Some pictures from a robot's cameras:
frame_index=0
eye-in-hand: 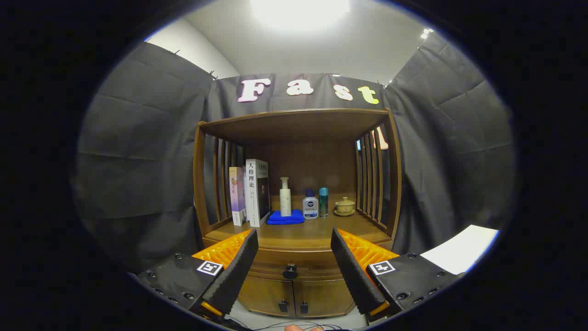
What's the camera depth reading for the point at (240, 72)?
132.9 cm
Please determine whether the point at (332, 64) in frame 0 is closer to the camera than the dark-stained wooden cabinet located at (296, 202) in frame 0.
no
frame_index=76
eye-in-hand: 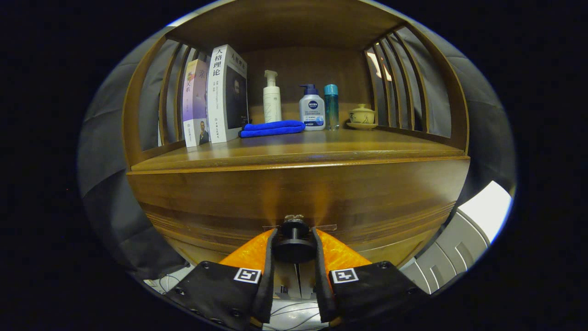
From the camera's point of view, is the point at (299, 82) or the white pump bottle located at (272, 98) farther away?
the point at (299, 82)
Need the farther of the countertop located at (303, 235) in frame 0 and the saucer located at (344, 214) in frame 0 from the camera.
the saucer
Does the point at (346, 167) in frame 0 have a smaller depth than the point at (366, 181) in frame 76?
no
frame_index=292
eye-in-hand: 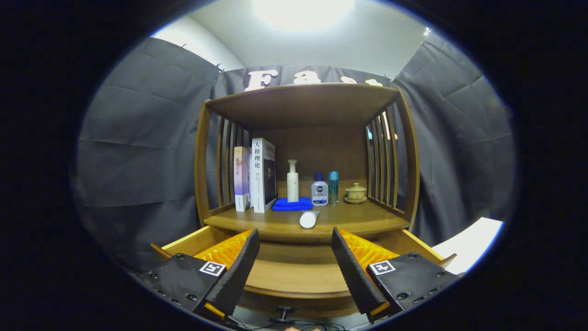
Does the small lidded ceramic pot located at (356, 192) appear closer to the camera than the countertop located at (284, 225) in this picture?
no
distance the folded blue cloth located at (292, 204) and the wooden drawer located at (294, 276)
26.9 cm
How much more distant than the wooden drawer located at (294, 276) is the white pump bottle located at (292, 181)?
29.6 cm
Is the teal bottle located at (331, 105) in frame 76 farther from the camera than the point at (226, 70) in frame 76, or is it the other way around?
the teal bottle located at (331, 105) in frame 76
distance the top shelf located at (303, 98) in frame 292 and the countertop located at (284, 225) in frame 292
37.8 cm
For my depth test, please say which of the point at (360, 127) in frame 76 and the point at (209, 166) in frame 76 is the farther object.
the point at (360, 127) in frame 76
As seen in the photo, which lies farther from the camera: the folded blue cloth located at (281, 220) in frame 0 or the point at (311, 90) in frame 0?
the point at (311, 90) in frame 0
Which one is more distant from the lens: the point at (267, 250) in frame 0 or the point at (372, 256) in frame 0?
the point at (267, 250) in frame 0
